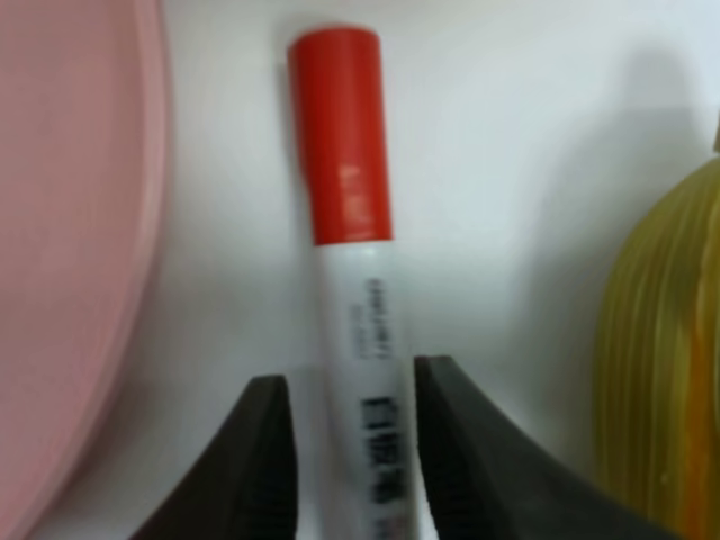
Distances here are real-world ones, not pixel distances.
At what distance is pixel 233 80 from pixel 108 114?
2.6 centimetres

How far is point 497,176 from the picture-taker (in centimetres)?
13.1

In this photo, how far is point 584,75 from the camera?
0.426ft

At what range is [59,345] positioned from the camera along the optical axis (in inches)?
5.34

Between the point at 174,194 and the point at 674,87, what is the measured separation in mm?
98

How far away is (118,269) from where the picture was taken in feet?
0.44

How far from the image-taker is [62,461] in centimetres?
13.4

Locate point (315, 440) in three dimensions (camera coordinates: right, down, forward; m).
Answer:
(-0.008, 0.033, 0.133)

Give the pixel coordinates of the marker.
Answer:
(354, 293)

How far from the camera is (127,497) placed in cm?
13.5

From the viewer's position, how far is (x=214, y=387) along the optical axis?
5.27 inches

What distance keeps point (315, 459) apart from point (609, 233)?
0.234ft

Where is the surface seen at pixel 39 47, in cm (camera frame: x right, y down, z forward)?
(-6.4, -4.6, 13.9)

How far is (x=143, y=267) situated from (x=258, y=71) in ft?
0.15

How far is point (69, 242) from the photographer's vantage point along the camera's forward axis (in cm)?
13.6
